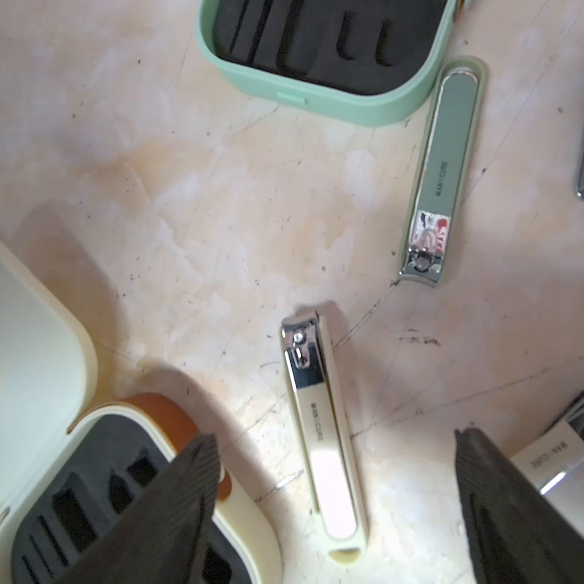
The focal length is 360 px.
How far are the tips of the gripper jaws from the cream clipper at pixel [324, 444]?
4.9cm.
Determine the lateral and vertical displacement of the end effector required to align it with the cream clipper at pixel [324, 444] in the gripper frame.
Left 0.2cm, down 3.5cm.
